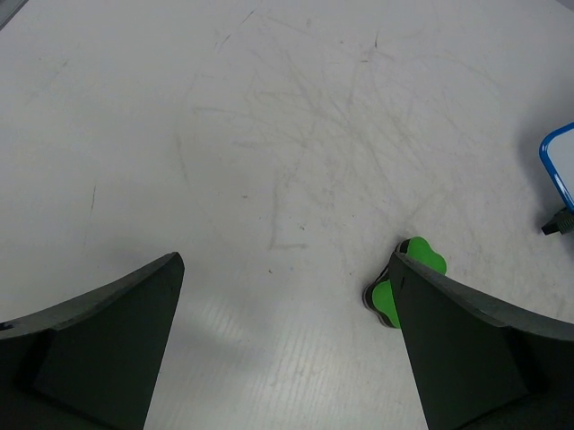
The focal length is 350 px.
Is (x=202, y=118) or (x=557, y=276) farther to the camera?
(x=557, y=276)

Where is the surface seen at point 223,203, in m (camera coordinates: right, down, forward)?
(-0.048, -0.013, 0.262)

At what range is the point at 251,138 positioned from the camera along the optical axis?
0.282 m

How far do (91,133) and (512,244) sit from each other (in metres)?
0.370

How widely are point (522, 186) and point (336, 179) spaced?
0.202 m

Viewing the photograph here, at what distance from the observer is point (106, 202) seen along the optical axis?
24.0 centimetres

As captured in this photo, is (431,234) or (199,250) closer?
(199,250)

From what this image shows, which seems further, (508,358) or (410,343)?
(410,343)

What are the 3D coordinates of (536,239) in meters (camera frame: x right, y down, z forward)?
(0.240, 0.018, 0.337)

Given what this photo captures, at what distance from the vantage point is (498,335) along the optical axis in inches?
2.87

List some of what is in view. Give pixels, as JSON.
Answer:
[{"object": "eraser", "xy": [421, 257]}]

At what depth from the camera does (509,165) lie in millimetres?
352

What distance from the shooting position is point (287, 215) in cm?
27.3

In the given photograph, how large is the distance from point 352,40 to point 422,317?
30.4 centimetres

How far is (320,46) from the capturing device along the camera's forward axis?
32.5 centimetres

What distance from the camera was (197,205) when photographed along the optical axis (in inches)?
10.10

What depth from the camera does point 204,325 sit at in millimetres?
237

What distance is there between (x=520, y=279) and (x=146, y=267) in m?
0.329
